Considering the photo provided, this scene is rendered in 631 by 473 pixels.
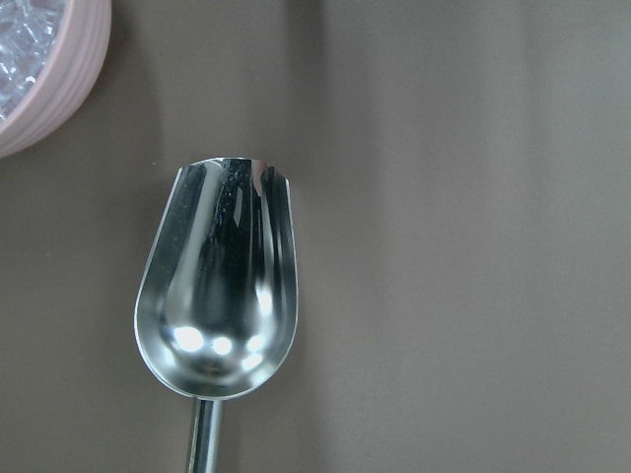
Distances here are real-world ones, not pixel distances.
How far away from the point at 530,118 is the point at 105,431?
1.166ft

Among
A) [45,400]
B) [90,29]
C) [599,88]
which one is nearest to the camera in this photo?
[90,29]

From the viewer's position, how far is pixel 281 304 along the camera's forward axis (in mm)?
283

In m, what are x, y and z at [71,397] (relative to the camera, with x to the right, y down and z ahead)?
(-0.173, 0.115, 0.320)

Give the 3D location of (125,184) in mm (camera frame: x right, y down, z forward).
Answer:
(-129, -34, 308)

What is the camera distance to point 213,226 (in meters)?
0.285

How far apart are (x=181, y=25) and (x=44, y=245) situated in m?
0.177

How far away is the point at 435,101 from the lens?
0.291 metres

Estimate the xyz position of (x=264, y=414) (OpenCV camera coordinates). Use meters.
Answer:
(-0.035, 0.122, 0.311)

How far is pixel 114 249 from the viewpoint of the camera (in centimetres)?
31.2

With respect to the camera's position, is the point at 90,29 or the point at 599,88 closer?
the point at 90,29

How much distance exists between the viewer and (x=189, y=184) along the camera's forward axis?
28.6 centimetres

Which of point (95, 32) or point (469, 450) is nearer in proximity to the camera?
point (95, 32)

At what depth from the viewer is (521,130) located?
11.34 inches

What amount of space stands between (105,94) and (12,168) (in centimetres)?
8.4

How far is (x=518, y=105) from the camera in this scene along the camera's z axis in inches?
11.32

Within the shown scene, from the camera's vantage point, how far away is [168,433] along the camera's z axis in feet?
1.039

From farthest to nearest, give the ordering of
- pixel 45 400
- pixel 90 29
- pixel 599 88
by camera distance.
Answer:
pixel 45 400 > pixel 599 88 > pixel 90 29

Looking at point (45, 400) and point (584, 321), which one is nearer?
point (584, 321)

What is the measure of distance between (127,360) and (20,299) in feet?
0.287

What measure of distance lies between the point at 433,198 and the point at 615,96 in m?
0.128

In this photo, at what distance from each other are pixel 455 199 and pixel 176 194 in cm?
17.7

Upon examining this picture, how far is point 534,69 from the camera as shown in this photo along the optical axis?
285 mm
